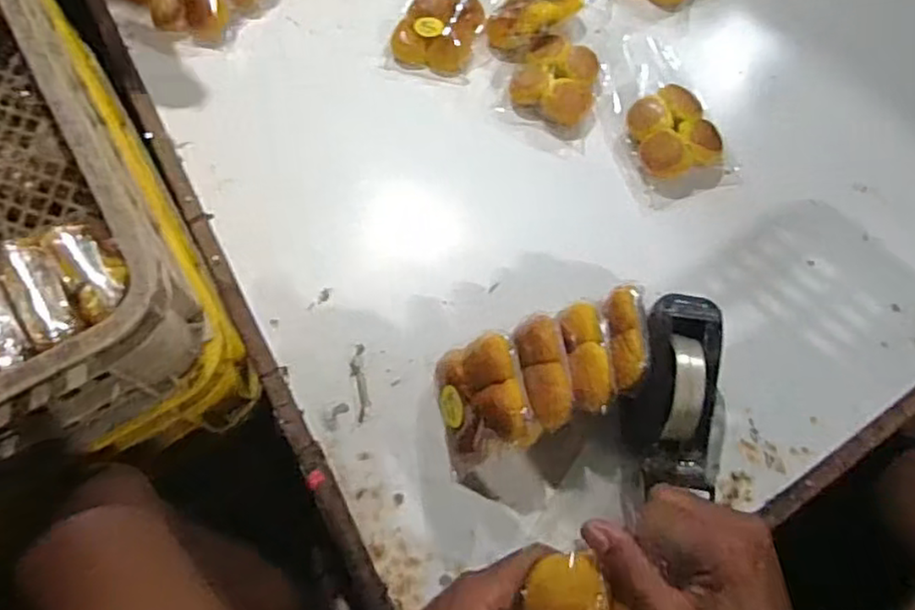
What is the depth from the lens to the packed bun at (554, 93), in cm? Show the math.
Opposite edges: (588, 46), (547, 128)
Real size parallel to the image plane ~ 12.0 cm
Size in pixels = sqrt((588 - 547)**2 + (128 - 46)**2) = 92 px
Focal length ~ 660 px
Depth = focal length * real size / size in pixels = 660 * 12.0 / 92 = 86.1 cm
